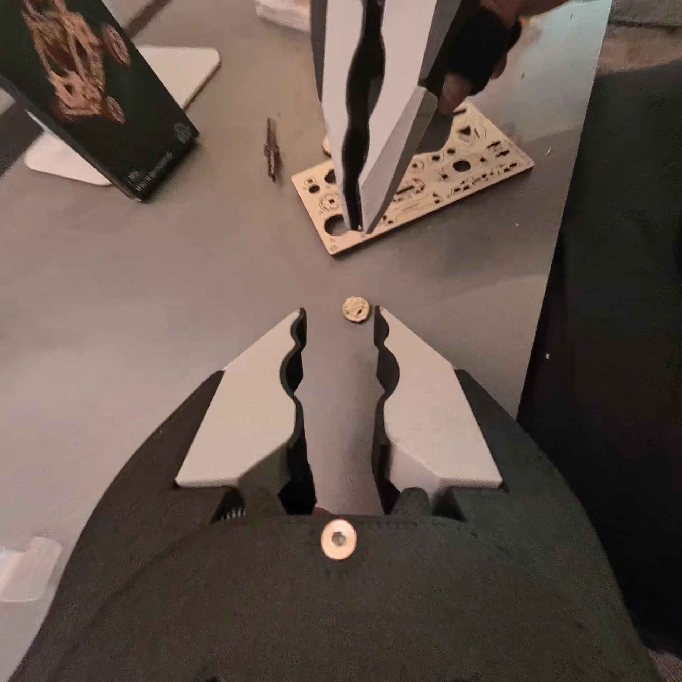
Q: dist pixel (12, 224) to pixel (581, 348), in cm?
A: 51.8 cm
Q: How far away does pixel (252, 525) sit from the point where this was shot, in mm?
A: 51 mm
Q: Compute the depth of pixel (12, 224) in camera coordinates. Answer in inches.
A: 11.8 in
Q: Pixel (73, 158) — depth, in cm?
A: 31.9 cm
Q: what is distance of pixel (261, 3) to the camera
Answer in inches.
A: 14.1 in
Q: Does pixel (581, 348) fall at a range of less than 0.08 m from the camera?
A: no
